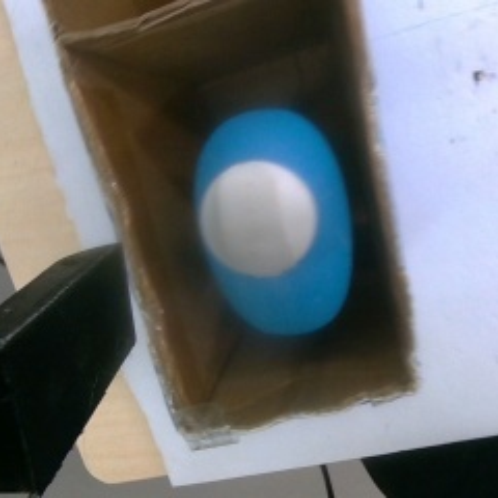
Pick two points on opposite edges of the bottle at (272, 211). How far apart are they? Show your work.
Real span ≈ 8.0 cm
Edge pixels: (257, 111), (292, 335)
Apparent span = √((292 - 257)² + (335 - 111)²) = 227 px
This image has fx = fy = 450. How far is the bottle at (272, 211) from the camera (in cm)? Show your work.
Distance = focal length · real span / apparent span = 450 · 8.0 / 227 = 15.9 cm
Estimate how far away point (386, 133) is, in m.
0.297
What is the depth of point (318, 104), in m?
0.295
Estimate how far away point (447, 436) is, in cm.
33.6
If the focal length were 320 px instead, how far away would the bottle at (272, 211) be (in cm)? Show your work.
Distance = focal length · real span / apparent span = 320 · 8.0 / 227 = 11.3 cm
